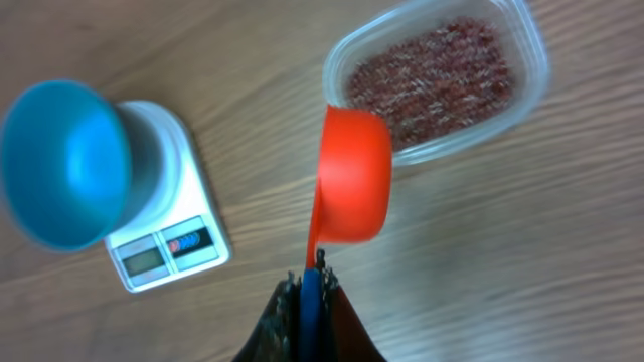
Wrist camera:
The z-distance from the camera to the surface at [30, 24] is 0.458 metres.
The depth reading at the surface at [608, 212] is 0.284 metres.
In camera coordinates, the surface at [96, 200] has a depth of 0.389 metres.
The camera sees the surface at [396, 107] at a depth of 0.284 metres.
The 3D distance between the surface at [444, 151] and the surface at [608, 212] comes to 0.166 metres.
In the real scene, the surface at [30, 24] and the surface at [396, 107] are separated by 0.528 metres, point to point.
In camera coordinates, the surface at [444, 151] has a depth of 0.256 metres.
